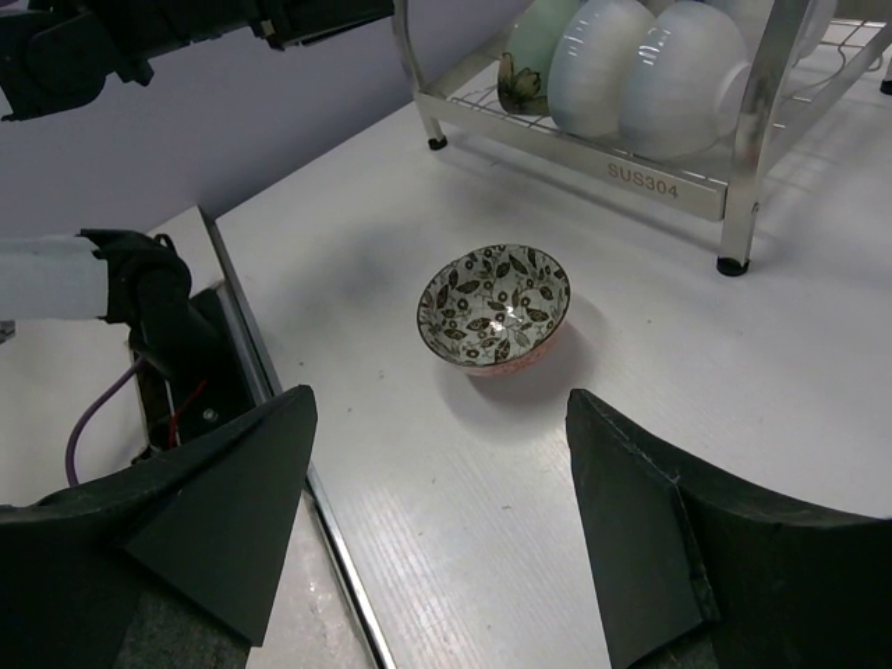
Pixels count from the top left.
side-to-side offset of the bowl seen at (494,307) from fingertips
1.3 inches to the right to line up with the bowl seen at (494,307).
depth of the bowl seen at (494,307)
Depth: 18.0 inches.
